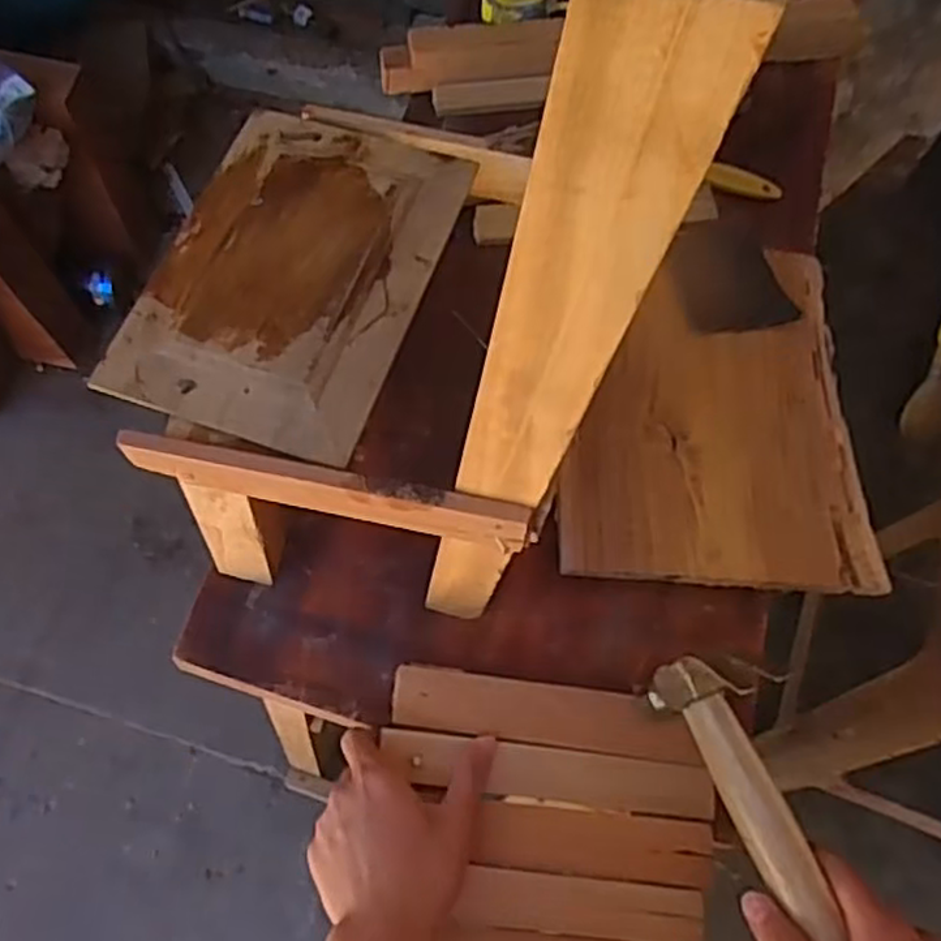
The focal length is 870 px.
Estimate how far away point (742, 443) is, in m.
0.67
